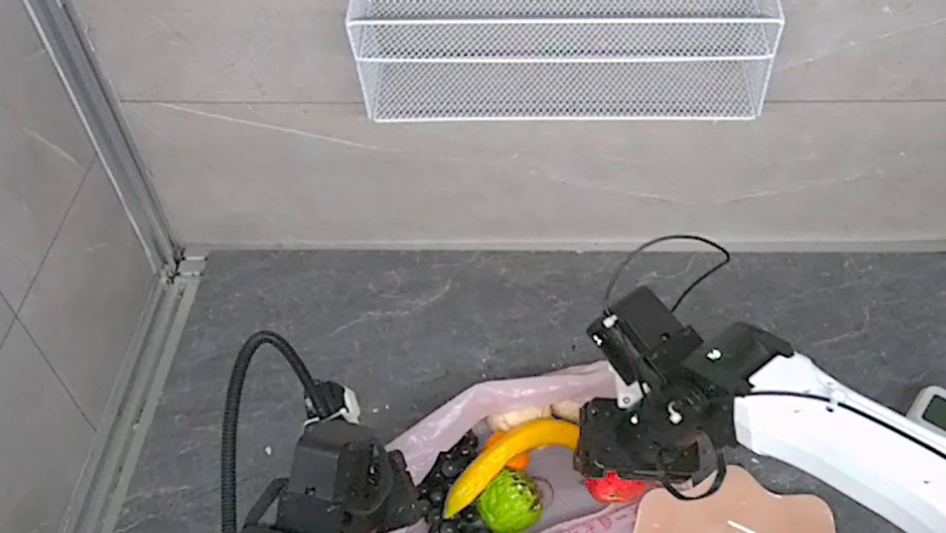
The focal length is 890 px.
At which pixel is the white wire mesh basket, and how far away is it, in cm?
(725, 15), 93.9 cm
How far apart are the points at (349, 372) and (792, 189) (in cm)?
63.5
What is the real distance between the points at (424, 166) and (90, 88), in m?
0.40
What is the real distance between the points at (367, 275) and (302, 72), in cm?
28.7
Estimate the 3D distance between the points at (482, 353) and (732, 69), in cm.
45.1
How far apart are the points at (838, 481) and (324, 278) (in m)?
0.82
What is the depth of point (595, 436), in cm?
78.1
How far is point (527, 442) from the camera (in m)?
0.95
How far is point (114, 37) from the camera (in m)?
1.01
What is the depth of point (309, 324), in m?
1.15
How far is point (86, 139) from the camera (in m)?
1.08
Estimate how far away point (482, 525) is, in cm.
93.5
